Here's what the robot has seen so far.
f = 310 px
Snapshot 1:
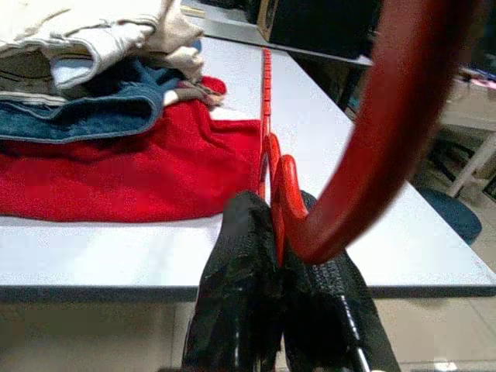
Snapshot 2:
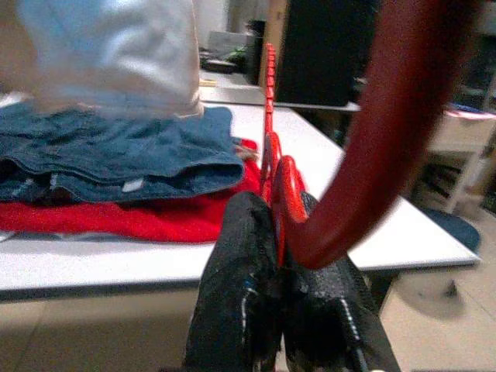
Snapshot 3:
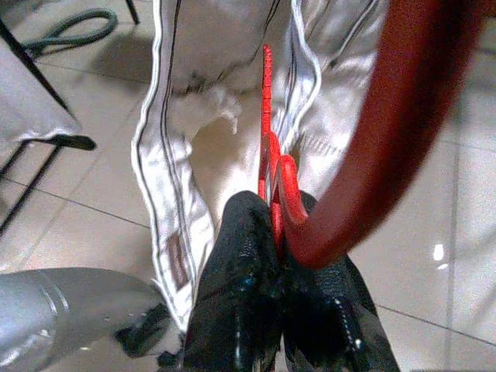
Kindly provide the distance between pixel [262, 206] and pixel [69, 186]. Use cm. 105 cm.
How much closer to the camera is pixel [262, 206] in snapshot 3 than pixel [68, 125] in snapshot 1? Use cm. 14 cm.
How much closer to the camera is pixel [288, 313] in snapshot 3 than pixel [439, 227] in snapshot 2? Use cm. 35 cm.
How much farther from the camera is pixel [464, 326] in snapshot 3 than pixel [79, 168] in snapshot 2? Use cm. 32 cm.
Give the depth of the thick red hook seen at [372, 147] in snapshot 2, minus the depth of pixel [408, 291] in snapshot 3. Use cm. -67 cm.
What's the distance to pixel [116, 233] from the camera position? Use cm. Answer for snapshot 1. 20 cm.
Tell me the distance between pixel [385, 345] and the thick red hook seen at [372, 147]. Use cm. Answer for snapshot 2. 4 cm.
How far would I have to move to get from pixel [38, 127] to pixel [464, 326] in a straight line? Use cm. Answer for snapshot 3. 130 cm.
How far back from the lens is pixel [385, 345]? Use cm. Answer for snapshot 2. 6 cm.
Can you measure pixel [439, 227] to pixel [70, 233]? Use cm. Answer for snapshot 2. 44 cm.
